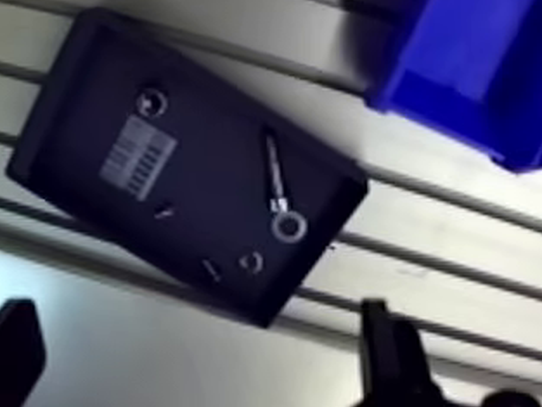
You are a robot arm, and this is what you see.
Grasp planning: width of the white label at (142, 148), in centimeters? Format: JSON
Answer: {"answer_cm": 3.5}
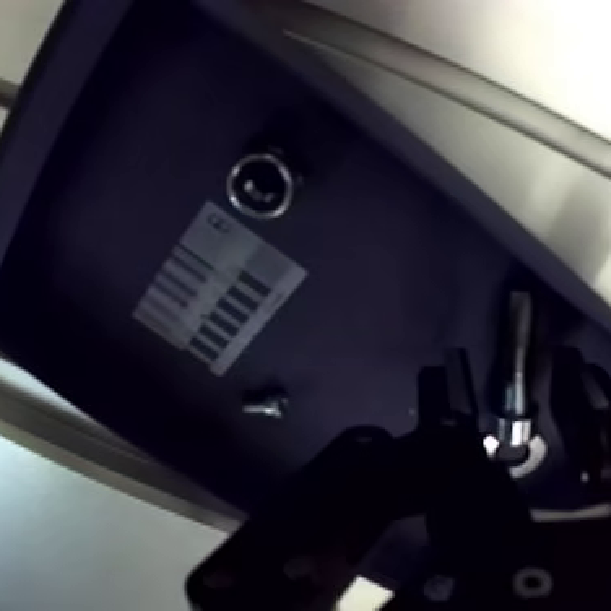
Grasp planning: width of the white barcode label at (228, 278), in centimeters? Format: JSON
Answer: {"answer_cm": 3.6}
